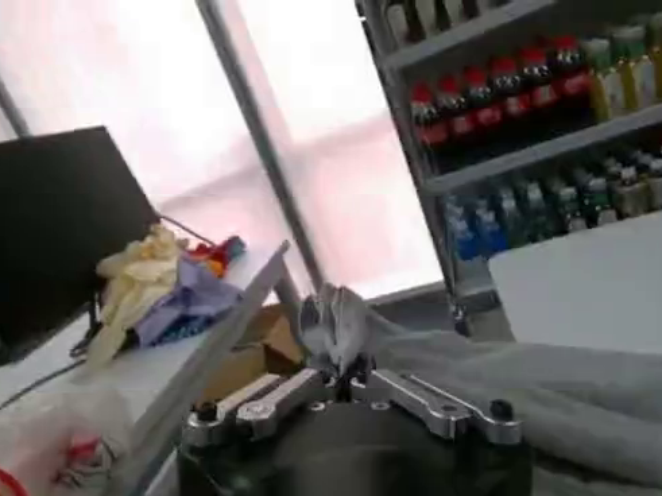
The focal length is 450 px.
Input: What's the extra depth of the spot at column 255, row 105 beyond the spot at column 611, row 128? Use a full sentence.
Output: Measured from the camera, the spot at column 255, row 105 sits behind the spot at column 611, row 128 by 0.83 m.
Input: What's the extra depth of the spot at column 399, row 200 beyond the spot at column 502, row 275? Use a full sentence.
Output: Measured from the camera, the spot at column 399, row 200 sits behind the spot at column 502, row 275 by 1.49 m.
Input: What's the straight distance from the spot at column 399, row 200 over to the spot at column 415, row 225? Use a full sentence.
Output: From the spot at column 399, row 200 to the spot at column 415, row 225 it is 0.14 m.
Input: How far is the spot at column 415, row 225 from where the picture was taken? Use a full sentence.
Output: The distance between the lens and the spot at column 415, row 225 is 2.02 m.
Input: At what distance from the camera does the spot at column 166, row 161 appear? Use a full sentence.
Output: In camera coordinates, the spot at column 166, row 161 has a depth of 2.16 m.
